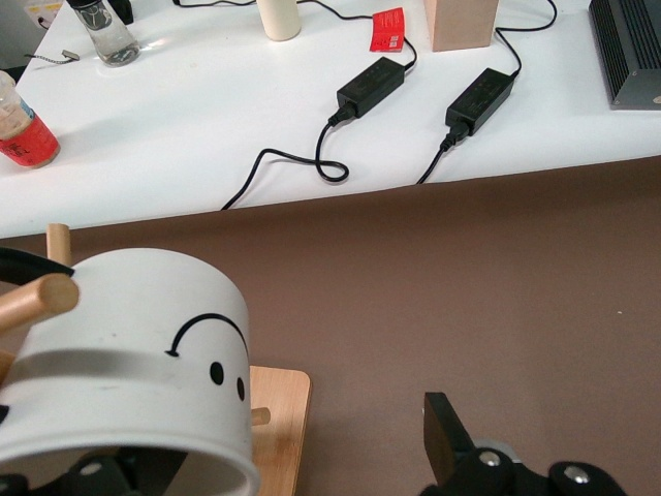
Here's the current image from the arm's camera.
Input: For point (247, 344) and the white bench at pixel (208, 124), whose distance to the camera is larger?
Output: The white bench at pixel (208, 124).
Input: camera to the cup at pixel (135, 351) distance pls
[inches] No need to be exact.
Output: Around 5 inches.
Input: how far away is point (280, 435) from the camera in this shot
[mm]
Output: Around 369 millimeters.
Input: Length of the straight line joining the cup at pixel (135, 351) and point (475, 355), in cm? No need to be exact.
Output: Around 34 centimeters.
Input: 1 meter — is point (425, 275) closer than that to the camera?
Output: Yes.
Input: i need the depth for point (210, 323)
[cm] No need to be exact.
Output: Around 16 centimeters.
